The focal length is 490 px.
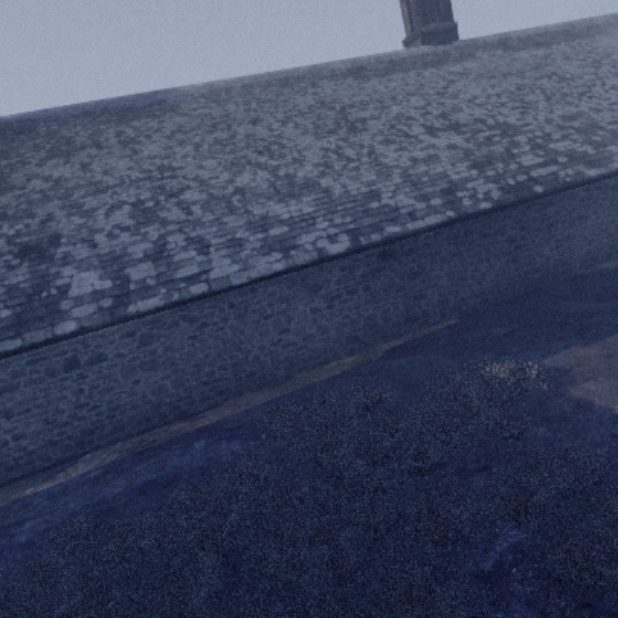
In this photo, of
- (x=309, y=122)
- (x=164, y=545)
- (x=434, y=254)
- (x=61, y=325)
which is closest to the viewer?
(x=164, y=545)

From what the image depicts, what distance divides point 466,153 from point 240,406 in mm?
10636

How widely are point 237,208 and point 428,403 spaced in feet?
25.7

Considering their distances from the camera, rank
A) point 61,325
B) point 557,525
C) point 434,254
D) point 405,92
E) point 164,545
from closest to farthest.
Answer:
point 557,525 → point 164,545 → point 61,325 → point 434,254 → point 405,92

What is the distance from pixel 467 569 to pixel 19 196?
14.2m

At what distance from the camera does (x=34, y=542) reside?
28.2 ft

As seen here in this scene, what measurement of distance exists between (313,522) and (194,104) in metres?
14.8

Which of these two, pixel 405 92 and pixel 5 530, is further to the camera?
pixel 405 92

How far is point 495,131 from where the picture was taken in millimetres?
16431

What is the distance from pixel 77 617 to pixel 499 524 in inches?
208

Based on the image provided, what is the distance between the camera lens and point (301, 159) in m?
15.1

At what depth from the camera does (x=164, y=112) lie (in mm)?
16522

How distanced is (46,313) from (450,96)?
15.2 metres

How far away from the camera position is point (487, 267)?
47.7 ft

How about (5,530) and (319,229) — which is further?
(319,229)

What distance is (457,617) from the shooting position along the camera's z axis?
450 centimetres

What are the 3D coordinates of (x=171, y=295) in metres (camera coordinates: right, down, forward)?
(-3.28, -0.34, 11.91)

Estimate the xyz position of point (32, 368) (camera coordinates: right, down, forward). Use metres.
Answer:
(-6.19, 1.34, 11.28)

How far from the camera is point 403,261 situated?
13.7m

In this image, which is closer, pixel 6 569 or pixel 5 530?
pixel 6 569

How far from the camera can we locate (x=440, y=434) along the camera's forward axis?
7926mm

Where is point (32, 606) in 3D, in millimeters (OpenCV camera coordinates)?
(-3574, 3865, 6496)

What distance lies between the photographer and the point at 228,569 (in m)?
6.35
